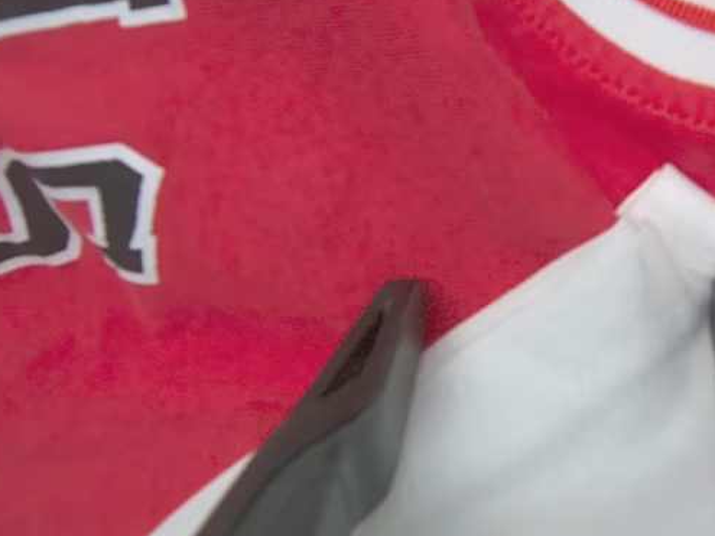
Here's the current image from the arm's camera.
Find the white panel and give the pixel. [558, 467]
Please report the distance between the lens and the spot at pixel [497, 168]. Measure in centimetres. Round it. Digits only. 9
